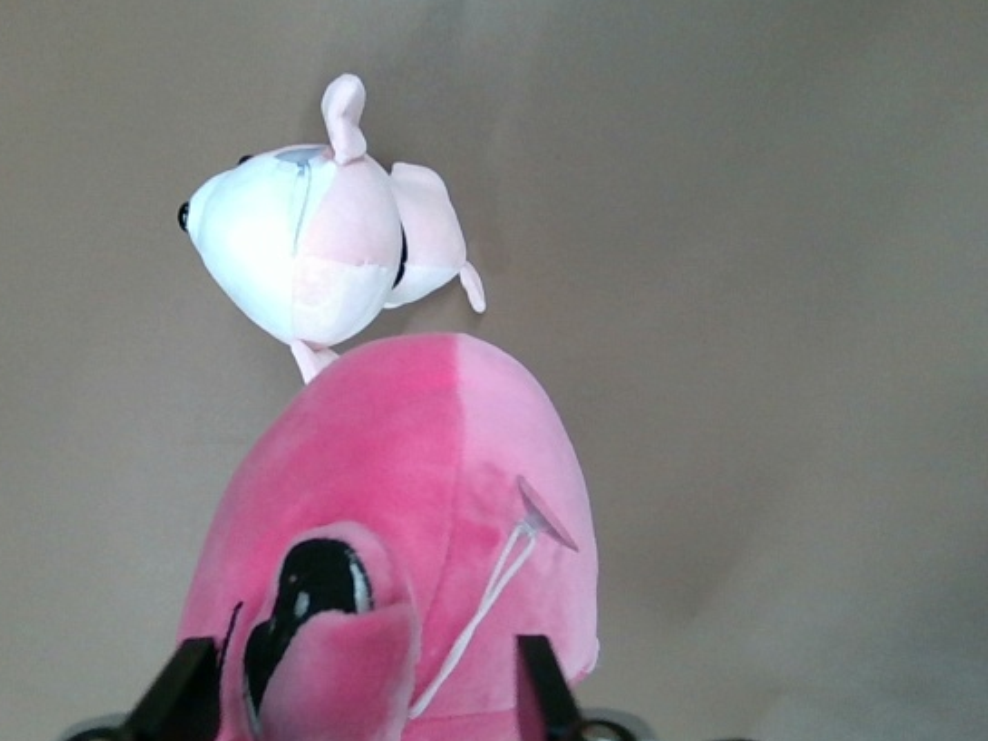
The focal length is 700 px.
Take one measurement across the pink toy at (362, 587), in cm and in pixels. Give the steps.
Physical size: about 10.4 cm
Endpoints: (193, 587), (595, 587)
Size in the image = 595 - 193 = 402 px
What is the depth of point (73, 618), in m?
0.626
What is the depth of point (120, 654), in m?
0.638
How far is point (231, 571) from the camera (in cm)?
16.0
